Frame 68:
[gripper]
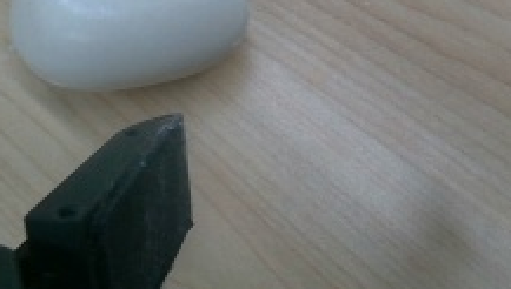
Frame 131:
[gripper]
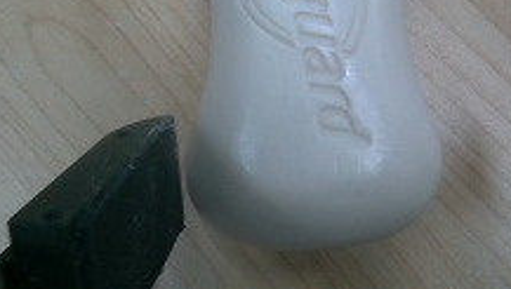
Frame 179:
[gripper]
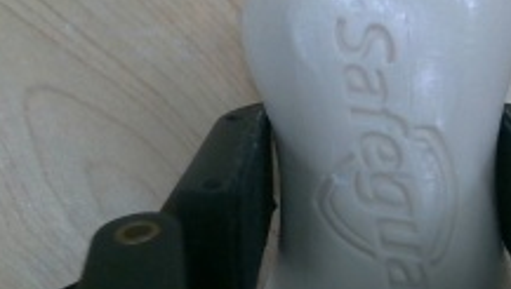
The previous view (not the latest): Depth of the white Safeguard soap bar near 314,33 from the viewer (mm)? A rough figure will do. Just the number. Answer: 91
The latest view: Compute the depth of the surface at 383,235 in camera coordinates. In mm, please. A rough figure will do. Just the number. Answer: 72
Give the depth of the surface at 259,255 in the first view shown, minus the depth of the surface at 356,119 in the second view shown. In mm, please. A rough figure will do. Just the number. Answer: 33
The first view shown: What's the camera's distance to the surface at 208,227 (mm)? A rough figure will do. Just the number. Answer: 126
